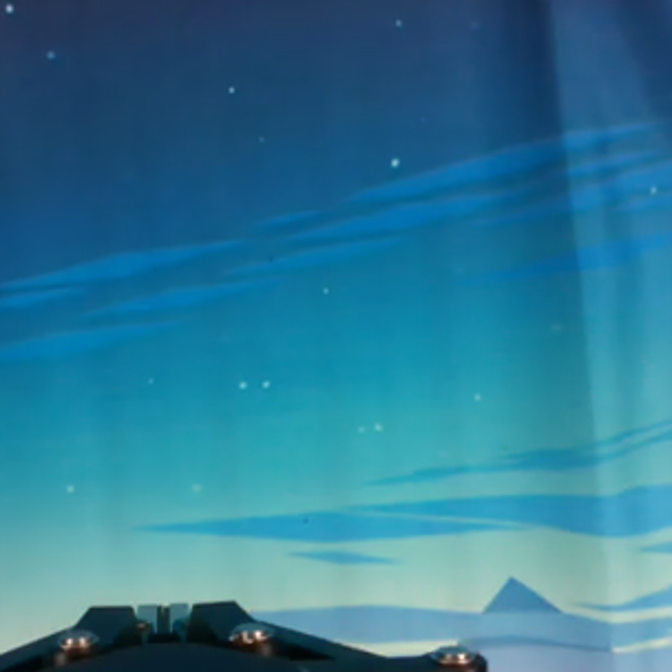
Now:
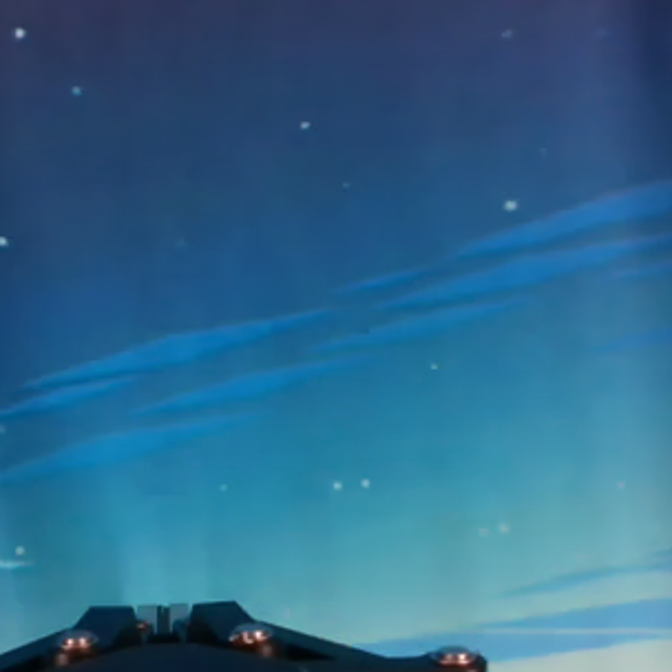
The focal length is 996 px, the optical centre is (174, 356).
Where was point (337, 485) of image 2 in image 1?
[242, 384]
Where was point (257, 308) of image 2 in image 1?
[182, 234]
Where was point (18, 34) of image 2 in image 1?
[8, 9]
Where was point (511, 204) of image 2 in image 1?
[394, 162]
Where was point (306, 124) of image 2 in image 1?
[231, 89]
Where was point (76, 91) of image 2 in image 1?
[49, 56]
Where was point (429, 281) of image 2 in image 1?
[322, 219]
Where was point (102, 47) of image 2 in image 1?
[68, 22]
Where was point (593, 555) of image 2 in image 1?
[449, 452]
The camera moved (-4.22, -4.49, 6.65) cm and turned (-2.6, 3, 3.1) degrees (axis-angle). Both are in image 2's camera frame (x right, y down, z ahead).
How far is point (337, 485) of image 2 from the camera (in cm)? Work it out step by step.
Match in image 1: (242, 384)
Lens distortion: small
Without the rotation = (242, 384) rotated by (2.6, -3, -3.1) degrees = (190, 336)
Shift in y = 336 − 485 = -149 px
Pixels from centre = 336 − 356 = -20 px
Depth = (focal length × move down − pixels from centre × move ahead) ÷ shift = (996 × (-4.49) − (-20) × 6.65) ÷ (-149) = (-4472.04 − (-133)) ÷ (-149) = -4339.04 ÷ (-149) = 29.1 cm
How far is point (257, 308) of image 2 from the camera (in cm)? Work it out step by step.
Match in image 1: (182, 234)
Lens distortion: small
Without the rotation = (182, 234) rotated by (2.6, -3, -3.1) degrees = (122, 189)
Shift in x = 122 − 257 = -135 px
Pixels from centre = 122 − 174 = -52 px
Depth = (focal length × move right − pixels from centre × move ahead) ÷ shift = (996 × (-4.22) − (-52) × 6.65) ÷ (-135) = (-4203.12 − (-345.8)) ÷ (-135) = -3857.32 ÷ (-135) = 28.6 cm
